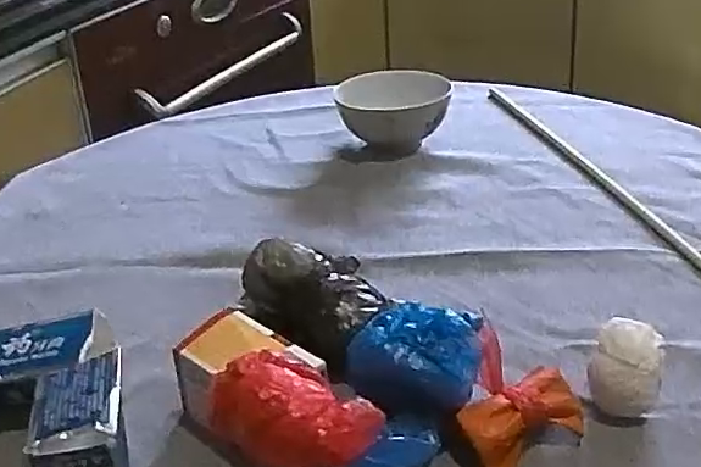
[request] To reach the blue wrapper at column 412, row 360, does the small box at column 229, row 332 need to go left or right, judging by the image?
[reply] Right
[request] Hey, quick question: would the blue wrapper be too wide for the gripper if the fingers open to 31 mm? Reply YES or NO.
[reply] YES
